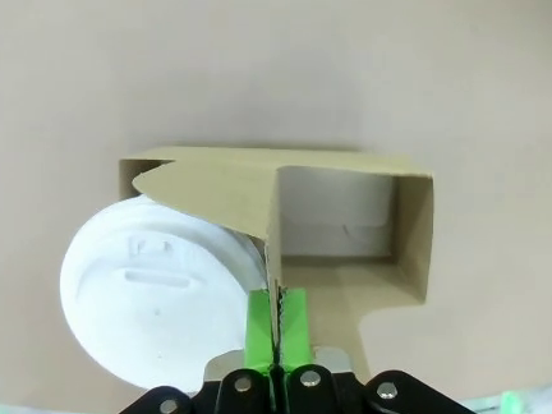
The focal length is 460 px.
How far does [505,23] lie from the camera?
384 mm

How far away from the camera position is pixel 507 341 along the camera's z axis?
449 mm

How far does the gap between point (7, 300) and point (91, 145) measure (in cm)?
18.5

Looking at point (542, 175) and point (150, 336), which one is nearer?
point (150, 336)

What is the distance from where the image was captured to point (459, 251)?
0.42m

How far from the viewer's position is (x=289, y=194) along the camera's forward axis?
1.265 feet

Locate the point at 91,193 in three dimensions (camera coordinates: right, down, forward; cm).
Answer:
(-16.4, -1.2, 39.0)

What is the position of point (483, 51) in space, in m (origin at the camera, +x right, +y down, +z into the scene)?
(0.195, -0.145, 0.388)

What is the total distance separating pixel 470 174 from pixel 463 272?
0.318 feet

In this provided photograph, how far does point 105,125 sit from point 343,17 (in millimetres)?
227

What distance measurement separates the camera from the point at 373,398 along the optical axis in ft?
0.32

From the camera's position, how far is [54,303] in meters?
0.41

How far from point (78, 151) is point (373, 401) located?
1.177ft

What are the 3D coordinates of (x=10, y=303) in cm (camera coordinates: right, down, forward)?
(-26.5, 9.8, 40.5)

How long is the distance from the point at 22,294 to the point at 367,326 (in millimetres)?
340

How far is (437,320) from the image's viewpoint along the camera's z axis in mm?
436

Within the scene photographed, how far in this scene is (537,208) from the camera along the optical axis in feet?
1.38

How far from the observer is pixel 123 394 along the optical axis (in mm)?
431

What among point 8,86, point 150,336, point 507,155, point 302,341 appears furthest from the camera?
point 507,155

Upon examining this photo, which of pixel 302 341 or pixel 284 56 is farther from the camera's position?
pixel 284 56

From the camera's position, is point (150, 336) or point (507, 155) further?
point (507, 155)

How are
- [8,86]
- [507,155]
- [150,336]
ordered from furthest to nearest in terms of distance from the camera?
1. [507,155]
2. [8,86]
3. [150,336]

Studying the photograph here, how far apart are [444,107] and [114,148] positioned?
29.6 cm
